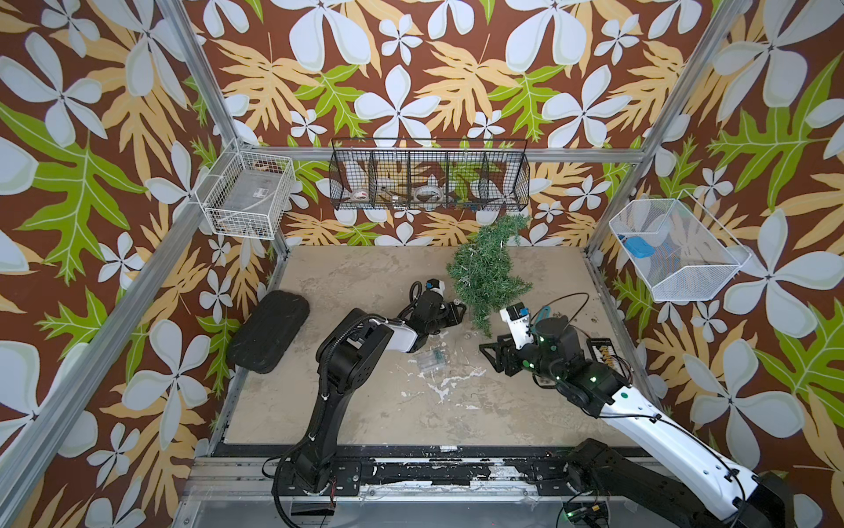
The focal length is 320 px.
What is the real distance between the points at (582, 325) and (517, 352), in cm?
48.0
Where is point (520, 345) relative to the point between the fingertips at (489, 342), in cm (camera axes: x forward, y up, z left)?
-9.2, 1.0, -4.7
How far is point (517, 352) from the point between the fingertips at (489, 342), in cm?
10.5
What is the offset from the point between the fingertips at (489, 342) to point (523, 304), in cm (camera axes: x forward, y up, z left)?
-9.0, 9.6, -5.4
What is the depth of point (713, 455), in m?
0.443
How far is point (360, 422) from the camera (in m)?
0.840
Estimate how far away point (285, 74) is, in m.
0.799
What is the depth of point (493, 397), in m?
0.885
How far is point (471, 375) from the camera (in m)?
0.919
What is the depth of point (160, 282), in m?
0.632
